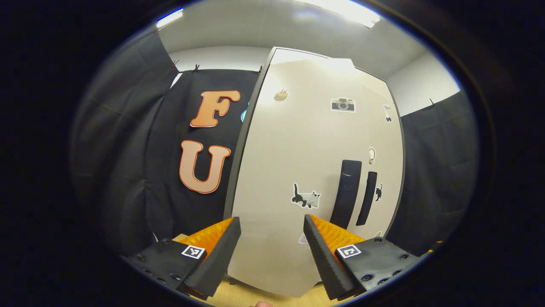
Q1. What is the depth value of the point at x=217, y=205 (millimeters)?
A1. 696 millimeters

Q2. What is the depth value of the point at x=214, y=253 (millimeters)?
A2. 69 millimeters

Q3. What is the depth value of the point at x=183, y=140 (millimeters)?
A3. 718 millimeters

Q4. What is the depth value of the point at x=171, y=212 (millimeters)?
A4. 671 millimeters

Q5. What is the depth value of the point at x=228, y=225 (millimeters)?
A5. 125 millimeters

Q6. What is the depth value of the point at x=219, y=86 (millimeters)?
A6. 805 millimeters

